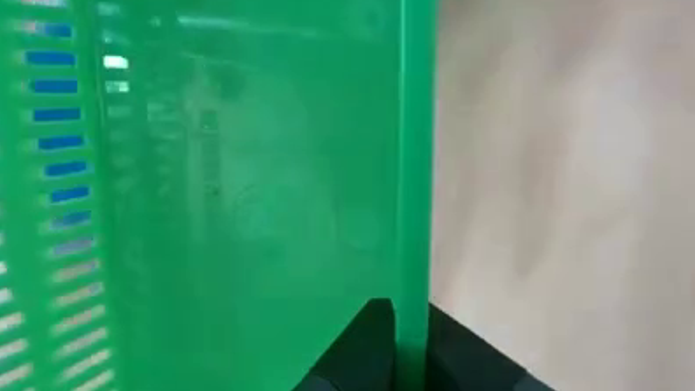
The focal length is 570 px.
Kindly provide the distance between the surface at [616, 314] and the surface at [422, 76].
Answer:
273 millimetres
Guess how far the surface at [694, 137] is from the lens.
Answer:
347 millimetres
Where along the depth axis is the surface at [311, 332], counting from the camera?
Answer:
180 millimetres
How much is the distance from the surface at [541, 244] to the surface at [118, 123]?
Answer:
234 millimetres
Who's closer to the camera, the surface at [118, 123] or the surface at [422, 76]?
Answer:
The surface at [422, 76]
please estimate depth for the surface at [558, 20]
Answer:
394 millimetres
Find the depth of the surface at [541, 244].
Answer:
322 millimetres
At what distance from the camera does the surface at [616, 314] appear?
Answer:
302 millimetres
